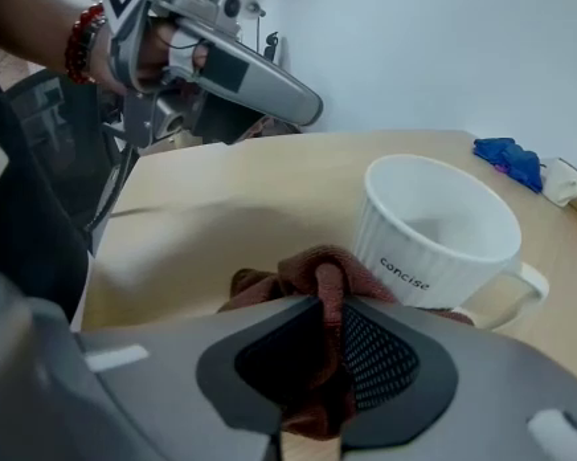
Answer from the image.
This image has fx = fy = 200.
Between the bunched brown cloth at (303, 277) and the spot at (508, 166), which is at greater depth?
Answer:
the spot at (508, 166)
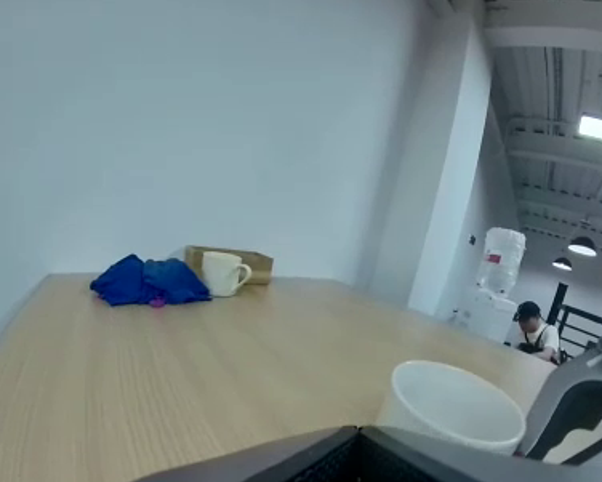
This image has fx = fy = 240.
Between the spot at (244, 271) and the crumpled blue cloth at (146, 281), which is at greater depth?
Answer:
the spot at (244, 271)
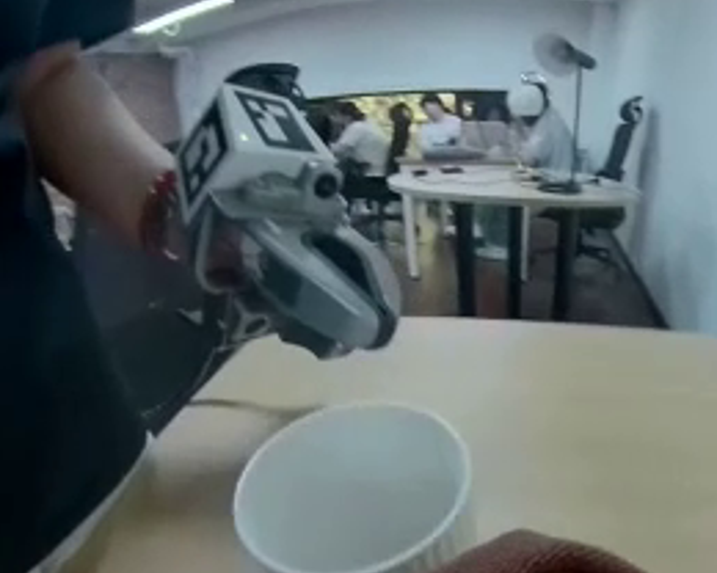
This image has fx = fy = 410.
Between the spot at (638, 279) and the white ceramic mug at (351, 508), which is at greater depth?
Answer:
the spot at (638, 279)
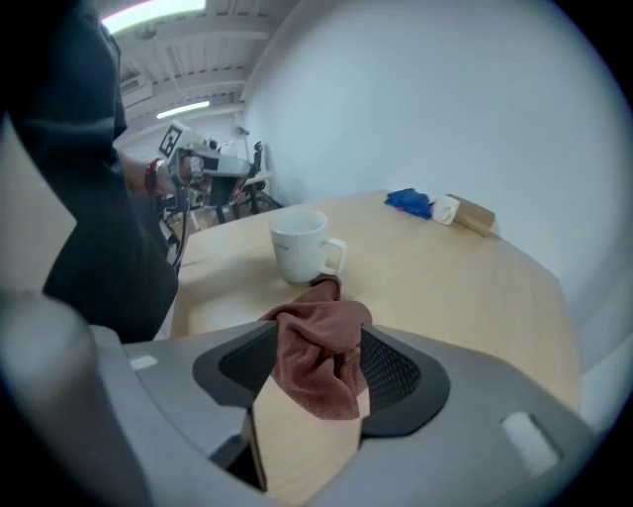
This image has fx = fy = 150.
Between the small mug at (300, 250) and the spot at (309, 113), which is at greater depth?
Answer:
the spot at (309, 113)
